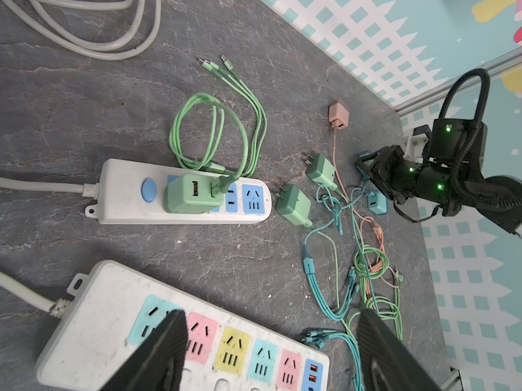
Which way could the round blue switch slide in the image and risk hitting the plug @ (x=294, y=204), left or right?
Right

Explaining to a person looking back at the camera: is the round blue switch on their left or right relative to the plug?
Right

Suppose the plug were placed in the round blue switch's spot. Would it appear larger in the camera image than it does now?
Yes

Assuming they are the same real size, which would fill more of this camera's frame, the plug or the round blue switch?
The round blue switch

